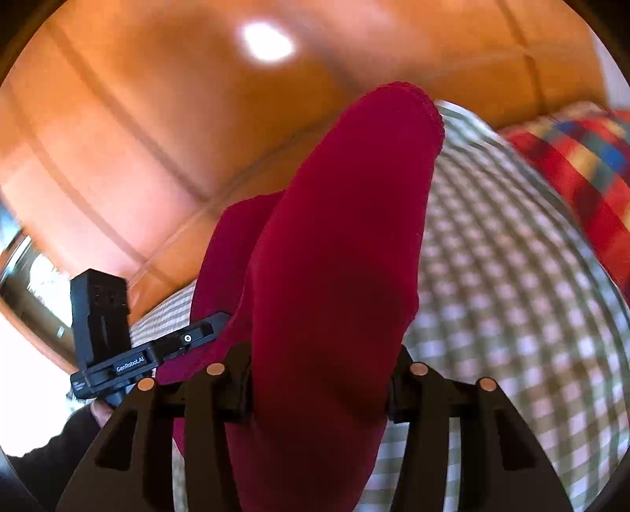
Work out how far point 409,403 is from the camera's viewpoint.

2.8 inches

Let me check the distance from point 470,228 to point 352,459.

7.9 inches

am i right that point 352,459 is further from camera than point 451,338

No

